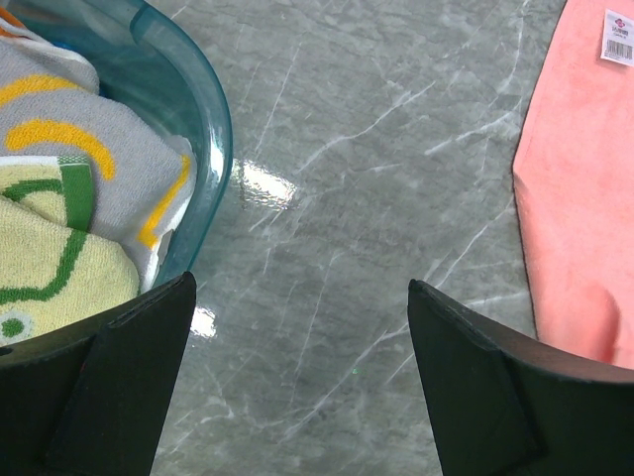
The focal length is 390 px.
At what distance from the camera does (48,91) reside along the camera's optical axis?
0.21 metres

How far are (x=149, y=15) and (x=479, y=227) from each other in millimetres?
270

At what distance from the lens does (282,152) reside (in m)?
0.29

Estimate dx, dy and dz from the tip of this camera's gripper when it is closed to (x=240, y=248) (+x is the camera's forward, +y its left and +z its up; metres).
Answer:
(0.139, 0.050, 0.012)

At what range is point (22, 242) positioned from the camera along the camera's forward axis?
0.663 feet

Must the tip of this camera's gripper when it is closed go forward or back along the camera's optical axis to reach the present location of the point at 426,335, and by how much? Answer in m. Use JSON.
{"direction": "back", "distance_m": 0.024}

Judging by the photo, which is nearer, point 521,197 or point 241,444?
point 241,444

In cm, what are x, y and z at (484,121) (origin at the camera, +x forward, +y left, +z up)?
(31.2, -13.7, 9.6)

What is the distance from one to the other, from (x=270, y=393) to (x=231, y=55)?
0.25m

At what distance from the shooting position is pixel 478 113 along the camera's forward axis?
31.1 centimetres

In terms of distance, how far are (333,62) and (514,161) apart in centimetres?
16.7

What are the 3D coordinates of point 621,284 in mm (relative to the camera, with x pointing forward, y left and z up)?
(336, -268, -38)

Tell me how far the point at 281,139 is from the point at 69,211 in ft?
0.48

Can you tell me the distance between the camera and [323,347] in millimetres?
299

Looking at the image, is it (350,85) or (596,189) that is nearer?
(350,85)

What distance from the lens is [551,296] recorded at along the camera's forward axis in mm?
326

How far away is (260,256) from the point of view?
29.0 cm

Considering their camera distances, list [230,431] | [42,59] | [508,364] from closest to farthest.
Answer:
[508,364] → [42,59] → [230,431]

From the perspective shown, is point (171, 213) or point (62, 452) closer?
point (62, 452)

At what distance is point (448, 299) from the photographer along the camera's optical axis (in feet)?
0.40

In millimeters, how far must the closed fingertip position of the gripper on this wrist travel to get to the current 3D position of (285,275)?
145

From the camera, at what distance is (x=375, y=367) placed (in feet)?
1.00

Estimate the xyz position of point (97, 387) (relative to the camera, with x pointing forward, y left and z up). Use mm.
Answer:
(85, 48, -32)

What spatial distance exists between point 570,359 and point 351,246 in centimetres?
22.5

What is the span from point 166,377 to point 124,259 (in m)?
0.13

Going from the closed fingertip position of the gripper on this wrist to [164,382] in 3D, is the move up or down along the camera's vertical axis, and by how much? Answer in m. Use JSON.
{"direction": "down", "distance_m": 0.027}

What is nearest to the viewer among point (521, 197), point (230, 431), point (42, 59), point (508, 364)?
point (508, 364)
